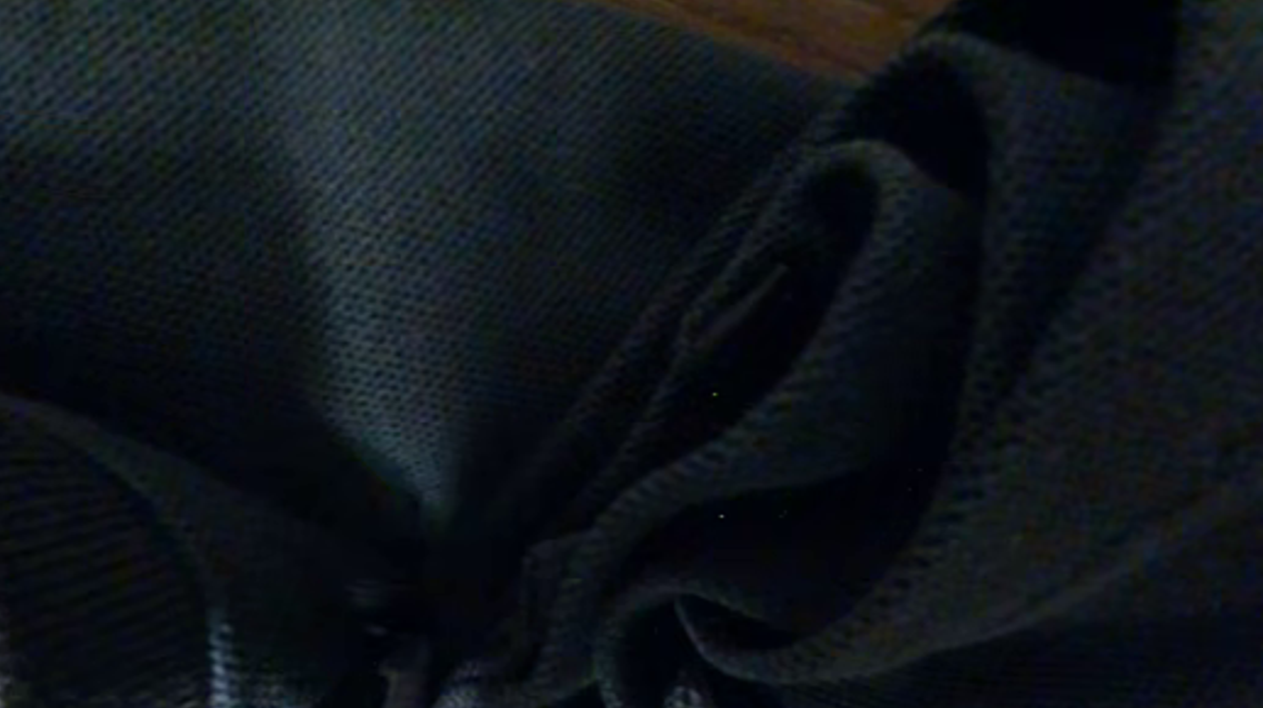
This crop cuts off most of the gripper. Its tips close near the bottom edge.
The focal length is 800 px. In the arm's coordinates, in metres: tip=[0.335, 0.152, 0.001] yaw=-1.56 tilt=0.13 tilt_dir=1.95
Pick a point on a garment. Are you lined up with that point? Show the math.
Garment: at (516, 418)
Going straight down, the gripper lands at: (548, 680)
Error right in the image ≈ -0.006 m
Error up in the image ≈ 0.029 m
Image right, in the arm's axes = (cos(yaw), sin(yaw)) = (cos(-1.56), sin(-1.56)) = (0.011, -1.000)
Image up, in the arm's axes = (-sin(yaw), cos(yaw)) = (1.000, 0.011)
Move = error right * image right + error up * image up = -0.006 * (0.011, -1.000) + 0.029 * (1.000, 0.011) = (0.029, 0.006) m
Goal = tip + move = (0.335, 0.152) + (0.029, 0.006) = (0.364, 0.158) m
Distance to move = sqrt(0.029^2 + 0.006^2) = 0.030 m
Lined up (within 0.02 m)? 0.030 >= 0.02, so no
